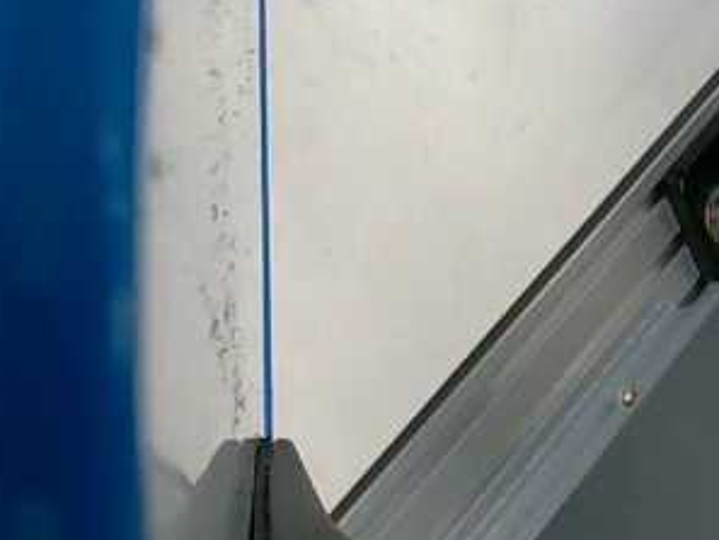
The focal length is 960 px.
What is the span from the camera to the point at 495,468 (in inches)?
16.27

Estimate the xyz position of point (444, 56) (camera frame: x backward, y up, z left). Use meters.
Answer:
(-0.383, 0.082, -0.032)

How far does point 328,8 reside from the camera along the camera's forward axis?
0.349 metres

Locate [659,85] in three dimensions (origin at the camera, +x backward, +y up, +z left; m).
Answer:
(-0.464, 0.085, -0.139)

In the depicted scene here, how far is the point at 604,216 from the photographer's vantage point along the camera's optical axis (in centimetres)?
44.7

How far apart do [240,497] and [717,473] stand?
458 mm

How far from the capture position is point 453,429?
15.65 inches

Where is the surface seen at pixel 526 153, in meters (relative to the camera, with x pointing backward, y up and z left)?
(-0.413, 0.048, -0.069)

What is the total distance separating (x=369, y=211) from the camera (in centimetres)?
36.4

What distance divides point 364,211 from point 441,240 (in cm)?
4.0

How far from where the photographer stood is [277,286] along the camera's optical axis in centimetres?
34.1

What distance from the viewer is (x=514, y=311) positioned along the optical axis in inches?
16.38

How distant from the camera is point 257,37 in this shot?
1.082 ft

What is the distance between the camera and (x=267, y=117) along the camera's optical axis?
334 mm
